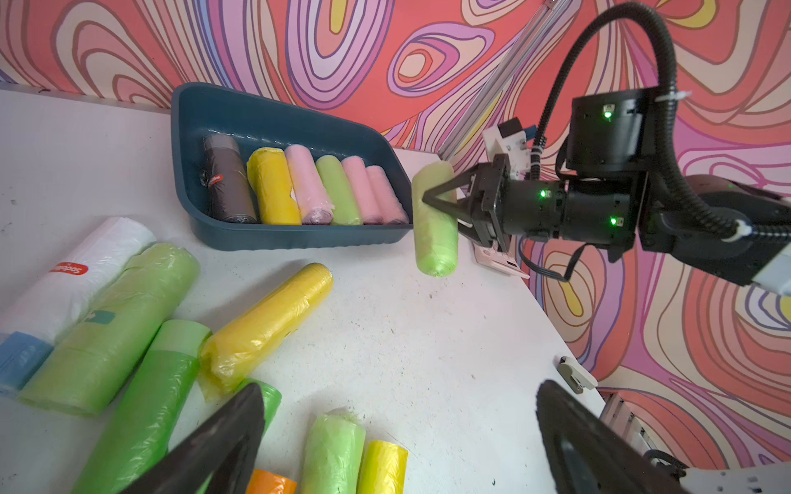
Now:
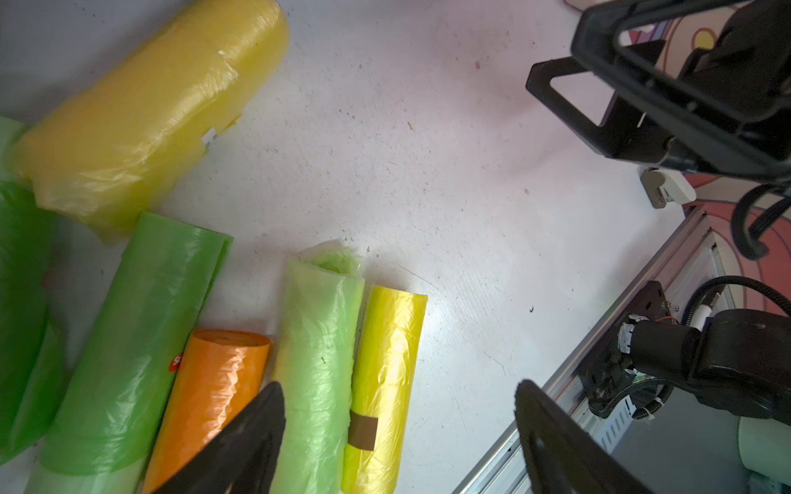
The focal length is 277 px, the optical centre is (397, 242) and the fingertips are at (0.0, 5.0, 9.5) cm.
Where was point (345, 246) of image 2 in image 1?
[349, 412]
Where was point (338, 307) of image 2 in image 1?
[351, 447]
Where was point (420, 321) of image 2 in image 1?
[403, 472]
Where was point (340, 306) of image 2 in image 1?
[352, 446]
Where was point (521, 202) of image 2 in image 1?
[470, 385]
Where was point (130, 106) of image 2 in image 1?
[262, 321]
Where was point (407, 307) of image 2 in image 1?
[394, 456]
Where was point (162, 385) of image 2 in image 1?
out of view
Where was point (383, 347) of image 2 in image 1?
[377, 490]
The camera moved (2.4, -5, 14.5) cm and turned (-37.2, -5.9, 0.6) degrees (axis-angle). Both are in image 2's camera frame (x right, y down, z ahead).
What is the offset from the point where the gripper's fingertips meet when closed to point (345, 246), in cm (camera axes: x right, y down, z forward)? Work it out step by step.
Match in image 1: (349, 412)
Lens distortion: small
Corrected for the turn = (349, 412) rotated by (37.2, 5.9, -0.6) degrees = (384, 214)
Shift in x = 384 - 345 = 39 px
Pixels from centre = 384 - 397 = -13 px
Depth = (focal length × move right - pixels from centre × move ahead) / shift = (277 × 2.4 - (-13) × 14.5) / 39 = (664.8 - (-188.5)) / 39 = 853.3 / 39 = 21.9 cm
Right of the camera = (x - centre x) × depth / focal length = (345 - 397) × 21.9 / 277 = -4.1 cm
Down from the camera = (y - centre y) × depth / focal length = (246 - 242) × 21.9 / 277 = 0.3 cm
Offset = (right, down, depth) - fingertips = (-4.1, 0.3, 21.9) - (0.0, 5.0, 9.5) = (-4.1, -4.7, 12.4) cm
Would the fingertips close on that exact spot? no
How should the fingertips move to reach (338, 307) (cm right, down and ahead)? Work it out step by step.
Match in image 1: (351, 447)
Lens distortion: small, but non-square pixels can throw off triangulation
Depth by eye ≈ 16.5 cm
Right of the camera ≈ -3.5 cm
Down from the camera ≈ 3.6 cm
Offset = (right, down, depth) - fingertips = (-3.5, 3.6, 16.5) - (0.0, 5.0, 9.5) = (-3.5, -1.4, 7.0) cm
Would the fingertips close on that exact spot? no
